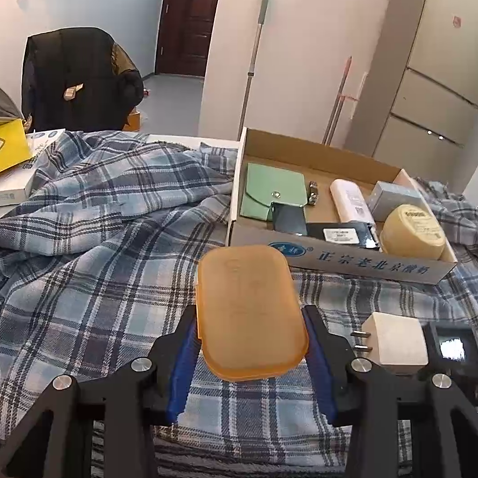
**Tapping the cardboard box located at (322, 164) on its right edge sends it which way, toward the centre or away from the centre of the image?
A) away from the centre B) toward the centre**
B

**The cardboard box located at (322, 164) would end up on which side, right or left, if the picture were turned through 360°?
A) right B) left**
A

